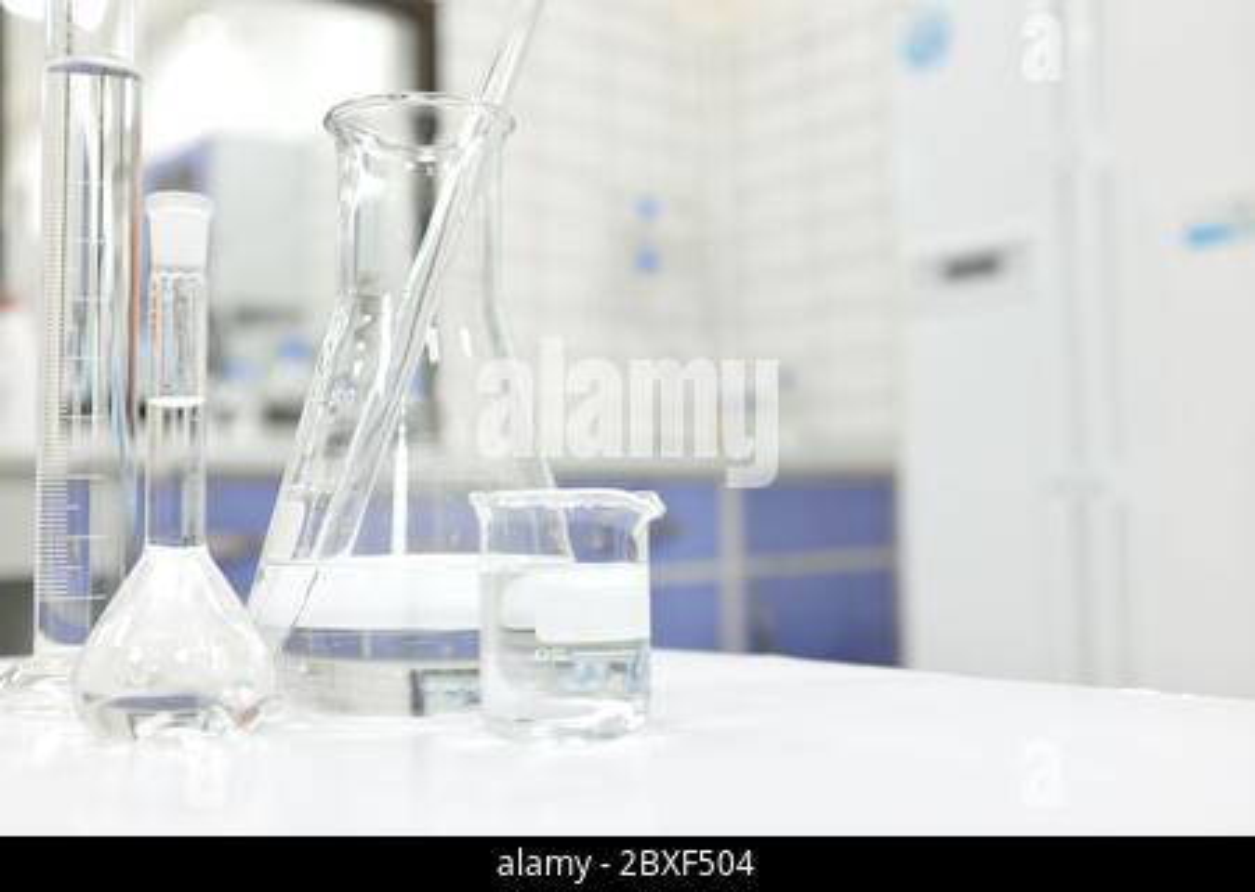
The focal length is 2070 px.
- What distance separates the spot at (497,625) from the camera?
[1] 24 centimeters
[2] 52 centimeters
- 2
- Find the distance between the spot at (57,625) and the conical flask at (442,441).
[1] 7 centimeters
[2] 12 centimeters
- 2
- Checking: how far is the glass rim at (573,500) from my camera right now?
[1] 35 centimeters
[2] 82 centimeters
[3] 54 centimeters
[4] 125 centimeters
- 3
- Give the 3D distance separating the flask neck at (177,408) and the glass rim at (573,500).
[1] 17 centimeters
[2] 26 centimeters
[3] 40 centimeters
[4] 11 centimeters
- 4
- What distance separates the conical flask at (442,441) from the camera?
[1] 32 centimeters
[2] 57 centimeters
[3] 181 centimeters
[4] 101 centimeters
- 2
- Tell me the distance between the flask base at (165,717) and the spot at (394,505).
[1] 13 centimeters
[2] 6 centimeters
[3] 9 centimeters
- 3
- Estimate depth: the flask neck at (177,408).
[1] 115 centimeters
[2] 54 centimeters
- 2
